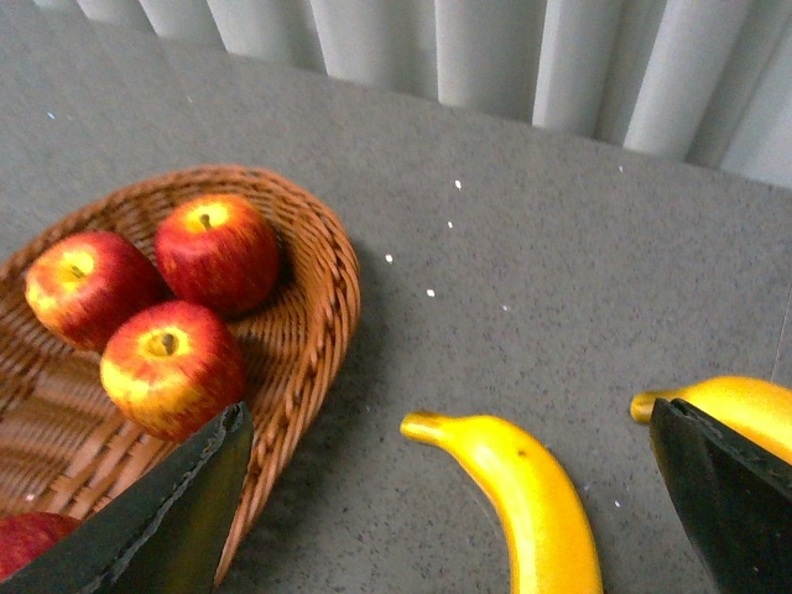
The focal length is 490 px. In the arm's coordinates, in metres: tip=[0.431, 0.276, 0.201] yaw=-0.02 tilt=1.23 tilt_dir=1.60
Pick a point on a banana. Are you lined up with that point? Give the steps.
Banana: pixel (529, 489)
Going straight down, the gripper lands at: (464, 587)
Offset right in the picture ≈ 0.032 m
Offset up in the picture ≈ 0.033 m
Picture right, in the arm's axes = (cos(yaw), sin(yaw)) = (cos(-0.02), sin(-0.02)) = (1.000, -0.020)
Picture up, in the arm's axes = (-sin(yaw), cos(yaw)) = (0.020, 1.000)
Move = offset right × picture right + offset up × picture up = 0.032 × (1.000, -0.020) + 0.033 × (0.020, 1.000) = (0.033, 0.032) m
New position = tip + move = (0.431, 0.276) + (0.033, 0.032) = (0.464, 0.308) m
Length of the move = √(0.033² + 0.032²) = 0.046 m
Lined up (within 0.02 m)? 0.046 ≥ 0.02, so no
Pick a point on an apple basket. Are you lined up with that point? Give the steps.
Apple basket: pixel (69, 451)
Going straight down, the gripper lands at: (464, 587)
Offset right in the picture ≈ -0.224 m
Offset up in the picture ≈ 0.071 m
Picture right, in the arm's axes = (cos(yaw), sin(yaw)) = (cos(-0.02), sin(-0.02)) = (1.000, -0.020)
Picture up, in the arm's axes = (-sin(yaw), cos(yaw)) = (0.020, 1.000)
Move = offset right × picture right + offset up × picture up = -0.224 × (1.000, -0.020) + 0.071 × (0.020, 1.000) = (-0.223, 0.075) m
New position = tip + move = (0.431, 0.276) + (-0.223, 0.075) = (0.208, 0.351) m
Length of the move = √((-0.223)² + 0.075²) = 0.235 m
Lined up (within 0.02 m)? 0.235 ≥ 0.02, so no
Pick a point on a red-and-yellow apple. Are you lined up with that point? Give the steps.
Red-and-yellow apple: pixel (171, 368)
Going straight down, the gripper lands at: (464, 587)
Offset right in the picture ≈ -0.139 m
Offset up in the picture ≈ 0.087 m
Picture right, in the arm's axes = (cos(yaw), sin(yaw)) = (cos(-0.02), sin(-0.02)) = (1.000, -0.020)
Picture up, in the arm's axes = (-sin(yaw), cos(yaw)) = (0.020, 1.000)
Move = offset right × picture right + offset up × picture up = -0.139 × (1.000, -0.020) + 0.087 × (0.020, 1.000) = (-0.137, 0.090) m
New position = tip + move = (0.431, 0.276) + (-0.137, 0.090) = (0.294, 0.366) m
Length of the move = √((-0.137)² + 0.090²) = 0.164 m
Lined up (within 0.02 m)? 0.164 ≥ 0.02, so no
